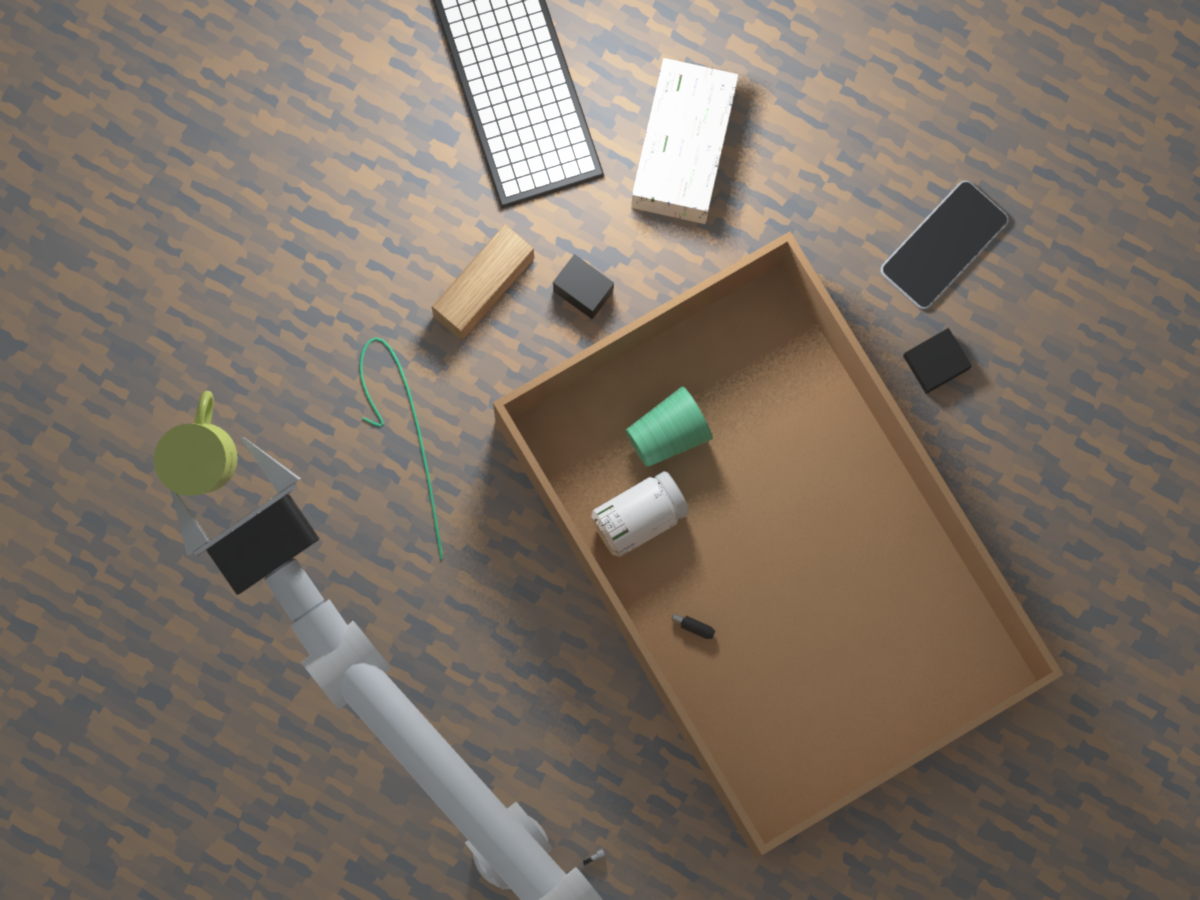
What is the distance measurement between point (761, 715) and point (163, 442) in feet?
2.57

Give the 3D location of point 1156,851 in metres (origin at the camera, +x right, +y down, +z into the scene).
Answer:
(0.648, 0.467, 3.516)

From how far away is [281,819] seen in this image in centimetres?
351.1

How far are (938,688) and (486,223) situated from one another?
0.77 metres

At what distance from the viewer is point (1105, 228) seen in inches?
143.45

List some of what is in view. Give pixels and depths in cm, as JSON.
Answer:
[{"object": "block", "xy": [583, 286], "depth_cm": 357.4}, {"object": "plug", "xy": [694, 626], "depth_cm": 353.6}]

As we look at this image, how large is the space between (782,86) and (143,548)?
3.112ft

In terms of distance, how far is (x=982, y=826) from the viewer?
11.544 feet

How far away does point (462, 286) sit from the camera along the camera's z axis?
11.700 ft

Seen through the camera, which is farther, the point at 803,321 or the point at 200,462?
the point at 803,321

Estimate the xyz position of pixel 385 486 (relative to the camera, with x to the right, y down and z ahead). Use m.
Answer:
(-0.254, 0.043, 3.580)

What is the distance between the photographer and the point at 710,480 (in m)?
3.58

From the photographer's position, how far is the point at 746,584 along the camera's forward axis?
3561 millimetres

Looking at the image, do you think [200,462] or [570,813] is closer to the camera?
[200,462]

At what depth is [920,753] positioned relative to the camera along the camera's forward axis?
341.3cm

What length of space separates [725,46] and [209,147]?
63.7cm

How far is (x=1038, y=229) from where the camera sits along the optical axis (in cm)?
364.3
